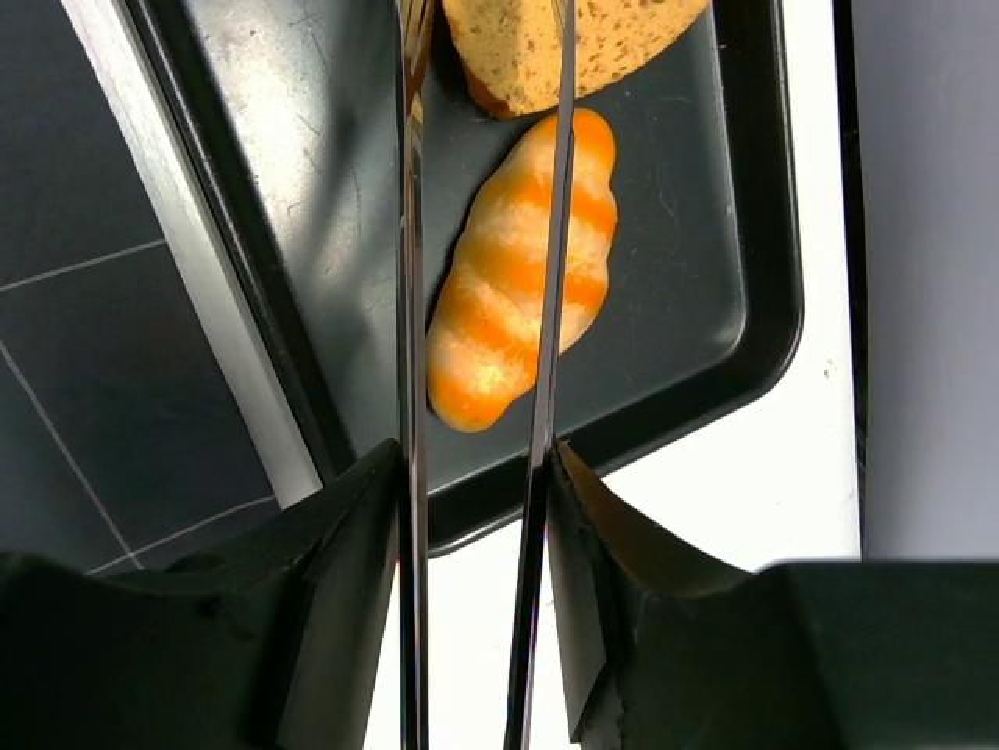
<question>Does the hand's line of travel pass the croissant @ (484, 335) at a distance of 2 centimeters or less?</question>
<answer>no</answer>
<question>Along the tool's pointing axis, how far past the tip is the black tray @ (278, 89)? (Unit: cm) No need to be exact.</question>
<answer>~12 centimeters</answer>
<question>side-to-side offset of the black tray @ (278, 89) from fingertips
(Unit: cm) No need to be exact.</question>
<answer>left 7 centimeters</answer>
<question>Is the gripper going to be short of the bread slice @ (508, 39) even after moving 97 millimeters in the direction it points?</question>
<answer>yes</answer>
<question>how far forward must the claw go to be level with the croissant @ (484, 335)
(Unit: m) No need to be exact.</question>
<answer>~0.07 meters</answer>
